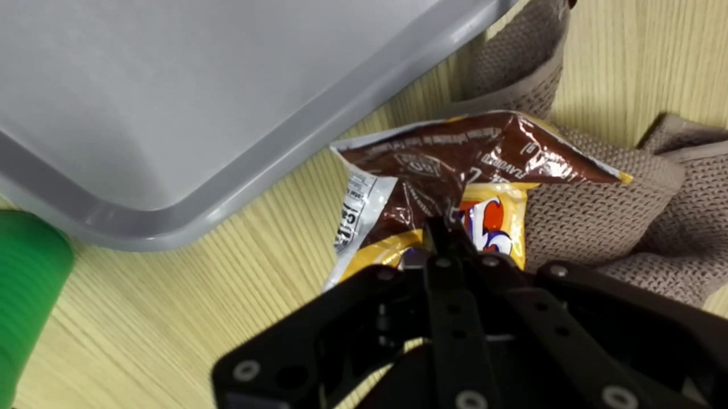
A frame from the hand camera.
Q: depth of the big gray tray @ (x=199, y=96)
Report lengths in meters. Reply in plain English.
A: I'd estimate 0.214m.
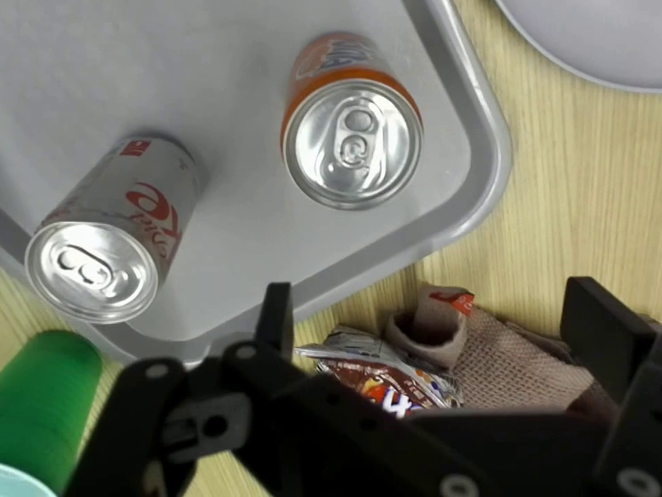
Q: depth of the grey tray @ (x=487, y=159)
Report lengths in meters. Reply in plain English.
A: I'd estimate 0.297m.
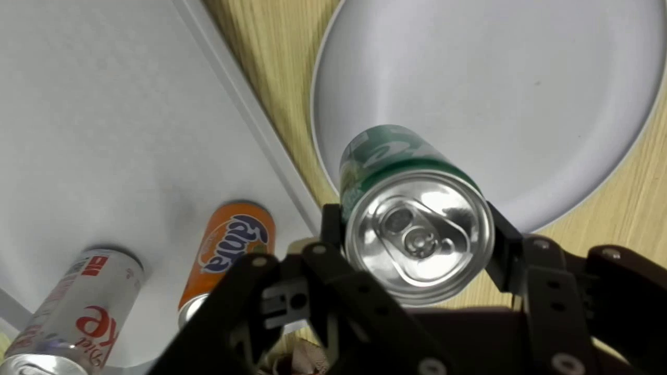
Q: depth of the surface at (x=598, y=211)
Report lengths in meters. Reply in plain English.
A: I'd estimate 0.359m.
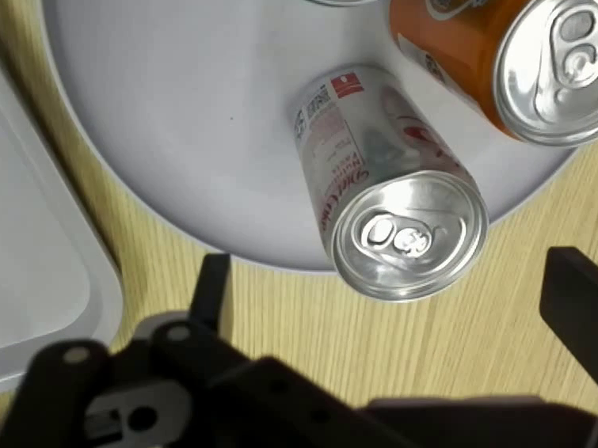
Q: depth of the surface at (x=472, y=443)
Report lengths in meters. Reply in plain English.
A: I'd estimate 0.086m.
